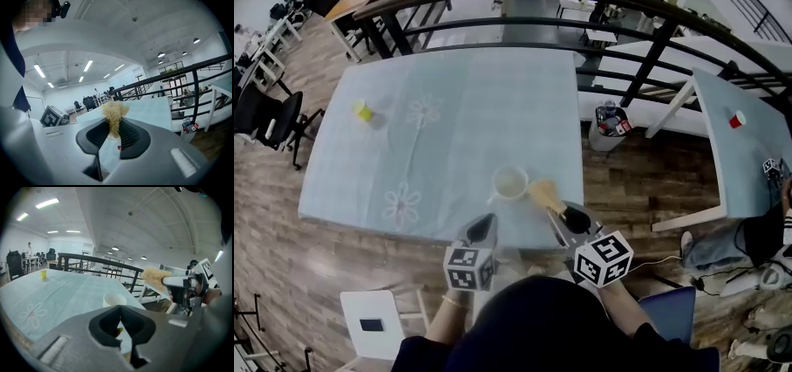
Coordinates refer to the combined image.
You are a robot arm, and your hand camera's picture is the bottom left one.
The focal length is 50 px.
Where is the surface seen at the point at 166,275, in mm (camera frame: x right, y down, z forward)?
(138, -11, 124)

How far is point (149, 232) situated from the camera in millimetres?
2444

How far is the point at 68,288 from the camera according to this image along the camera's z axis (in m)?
0.315

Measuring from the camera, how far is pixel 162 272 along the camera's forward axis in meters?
0.129

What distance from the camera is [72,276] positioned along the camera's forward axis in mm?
499

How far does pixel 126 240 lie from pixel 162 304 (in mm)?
4874

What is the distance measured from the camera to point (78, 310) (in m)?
0.197

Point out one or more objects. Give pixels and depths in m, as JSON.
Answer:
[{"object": "cup", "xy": [114, 300], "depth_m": 0.268}]

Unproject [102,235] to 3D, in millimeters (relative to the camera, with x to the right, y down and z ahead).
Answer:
(-1228, -3533, 3583)

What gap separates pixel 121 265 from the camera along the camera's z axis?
957mm

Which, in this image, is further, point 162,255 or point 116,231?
point 162,255

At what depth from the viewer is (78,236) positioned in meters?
3.223

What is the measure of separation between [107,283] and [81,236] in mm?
5377

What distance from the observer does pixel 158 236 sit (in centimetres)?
251.3

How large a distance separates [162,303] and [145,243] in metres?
4.393

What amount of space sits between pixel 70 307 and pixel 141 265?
6.899 meters

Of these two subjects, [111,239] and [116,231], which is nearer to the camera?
[116,231]

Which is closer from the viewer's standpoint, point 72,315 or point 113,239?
point 72,315
